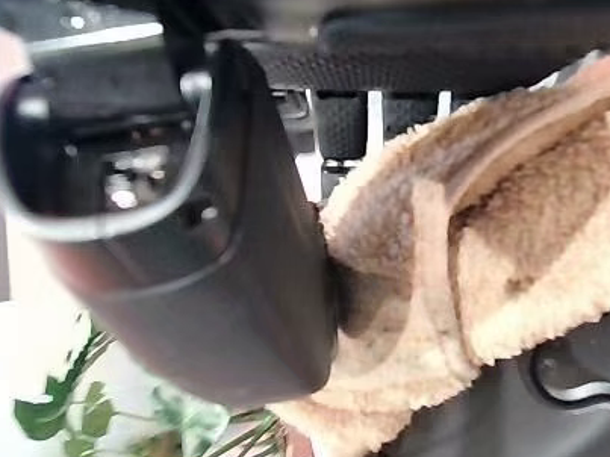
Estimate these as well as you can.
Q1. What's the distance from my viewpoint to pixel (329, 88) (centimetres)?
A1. roughly 8.3 cm

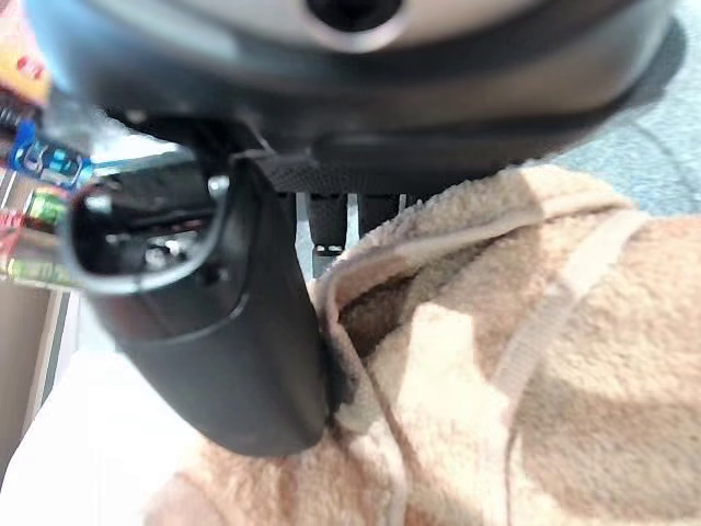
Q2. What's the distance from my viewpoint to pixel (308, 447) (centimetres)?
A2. roughly 8.5 cm

